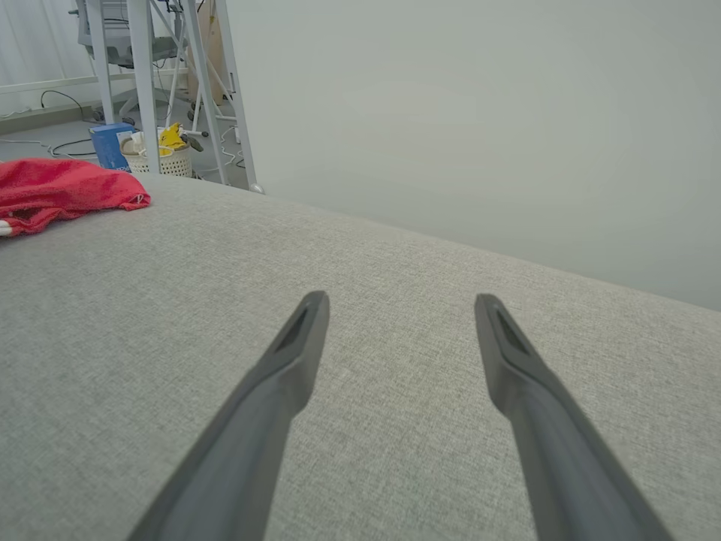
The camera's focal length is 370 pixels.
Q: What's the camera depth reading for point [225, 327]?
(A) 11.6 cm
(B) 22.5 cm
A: (B) 22.5 cm
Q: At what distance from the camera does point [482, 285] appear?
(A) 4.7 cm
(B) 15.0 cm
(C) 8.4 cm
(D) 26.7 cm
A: (D) 26.7 cm
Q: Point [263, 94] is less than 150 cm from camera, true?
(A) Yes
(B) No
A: (A) Yes
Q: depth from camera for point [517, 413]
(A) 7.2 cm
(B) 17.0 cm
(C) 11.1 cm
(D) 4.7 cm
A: (A) 7.2 cm
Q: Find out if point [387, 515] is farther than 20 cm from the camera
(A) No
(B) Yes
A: (A) No
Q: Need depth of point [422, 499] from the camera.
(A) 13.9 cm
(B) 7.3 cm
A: (A) 13.9 cm
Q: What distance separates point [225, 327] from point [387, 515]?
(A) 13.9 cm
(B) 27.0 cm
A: (A) 13.9 cm
